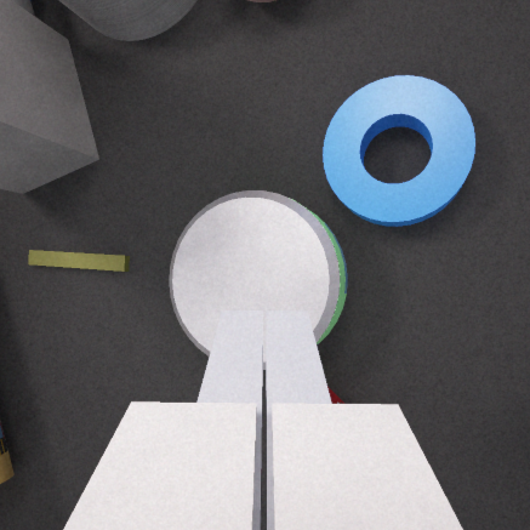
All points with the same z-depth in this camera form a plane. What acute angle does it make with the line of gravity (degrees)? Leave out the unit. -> 73
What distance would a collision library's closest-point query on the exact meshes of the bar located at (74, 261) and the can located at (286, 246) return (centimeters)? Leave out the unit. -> 4
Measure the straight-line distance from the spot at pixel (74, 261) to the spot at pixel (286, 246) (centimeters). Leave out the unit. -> 14
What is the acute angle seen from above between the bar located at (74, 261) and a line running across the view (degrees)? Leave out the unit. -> 4
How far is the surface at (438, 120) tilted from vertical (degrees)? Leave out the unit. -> 90
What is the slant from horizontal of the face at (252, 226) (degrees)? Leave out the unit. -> 0
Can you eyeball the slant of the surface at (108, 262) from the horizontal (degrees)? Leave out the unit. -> 0
